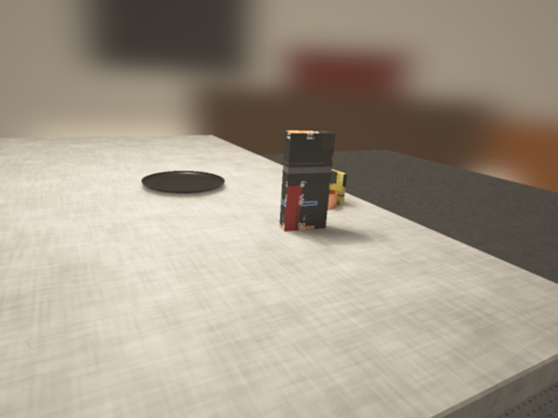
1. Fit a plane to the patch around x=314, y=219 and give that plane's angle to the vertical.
0 deg
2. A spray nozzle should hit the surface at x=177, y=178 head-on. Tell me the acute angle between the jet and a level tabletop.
88 deg
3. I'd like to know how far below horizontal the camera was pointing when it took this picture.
18 deg
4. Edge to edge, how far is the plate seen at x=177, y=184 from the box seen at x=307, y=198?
17.3 cm
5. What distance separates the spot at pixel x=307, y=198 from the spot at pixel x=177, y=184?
28.3 cm
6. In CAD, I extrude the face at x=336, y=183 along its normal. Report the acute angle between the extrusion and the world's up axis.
90 deg
